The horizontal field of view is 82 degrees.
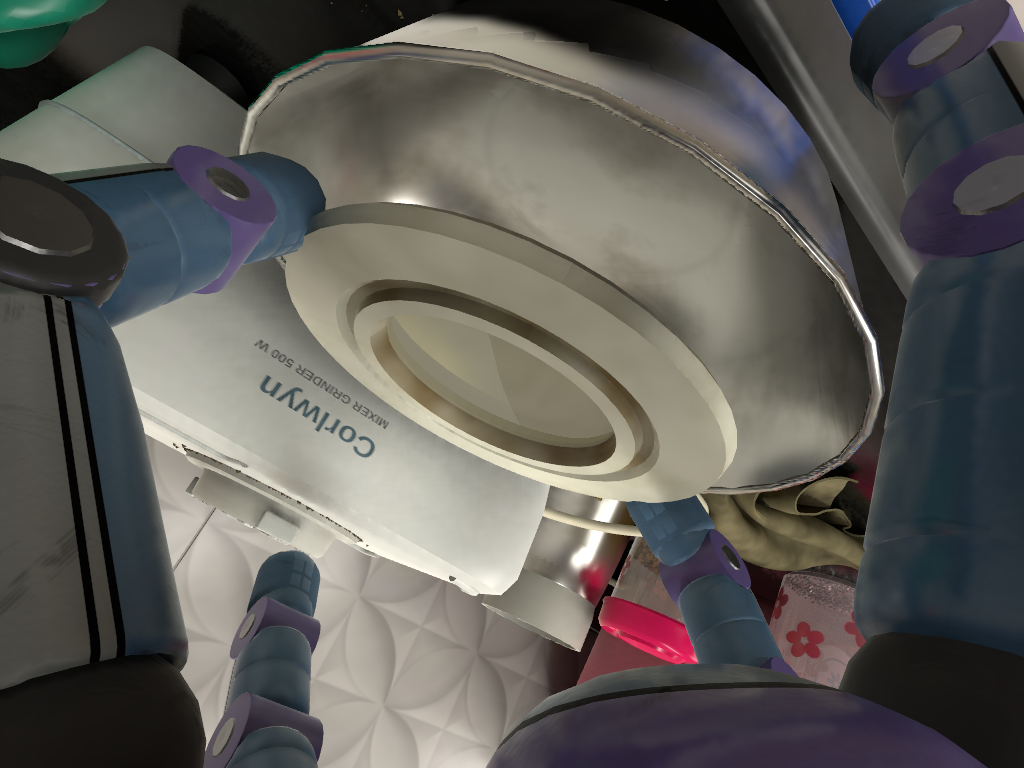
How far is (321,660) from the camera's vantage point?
518mm

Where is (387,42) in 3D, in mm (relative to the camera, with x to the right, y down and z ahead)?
(-23, -63, 109)

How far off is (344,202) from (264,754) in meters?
0.162

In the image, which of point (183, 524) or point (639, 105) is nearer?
point (639, 105)

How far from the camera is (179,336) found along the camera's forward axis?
0.195m

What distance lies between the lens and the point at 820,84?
5.94 inches

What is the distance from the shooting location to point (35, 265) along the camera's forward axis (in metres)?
0.068

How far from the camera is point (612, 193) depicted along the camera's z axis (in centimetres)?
20.3

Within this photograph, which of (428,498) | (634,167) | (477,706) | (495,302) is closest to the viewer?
(495,302)

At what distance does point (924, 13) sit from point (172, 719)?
0.147 metres

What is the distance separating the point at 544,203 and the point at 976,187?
161mm

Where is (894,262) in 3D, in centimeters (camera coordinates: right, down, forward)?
(11.7, -3.7, 18.1)

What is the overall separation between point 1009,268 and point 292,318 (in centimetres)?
20.4

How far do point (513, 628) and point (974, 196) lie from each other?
63.6 centimetres

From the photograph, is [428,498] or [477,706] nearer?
[428,498]

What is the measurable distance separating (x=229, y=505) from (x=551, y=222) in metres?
0.192

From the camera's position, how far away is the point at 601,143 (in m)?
0.186

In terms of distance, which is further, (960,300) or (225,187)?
(225,187)

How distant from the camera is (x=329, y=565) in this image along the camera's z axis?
1.733 ft

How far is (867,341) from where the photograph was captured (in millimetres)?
111

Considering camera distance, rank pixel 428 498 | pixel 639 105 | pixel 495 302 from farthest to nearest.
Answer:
1. pixel 428 498
2. pixel 495 302
3. pixel 639 105

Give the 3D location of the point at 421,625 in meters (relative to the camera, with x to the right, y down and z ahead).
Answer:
(-0.088, 0.234, 0.576)

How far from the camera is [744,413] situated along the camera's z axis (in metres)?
0.204
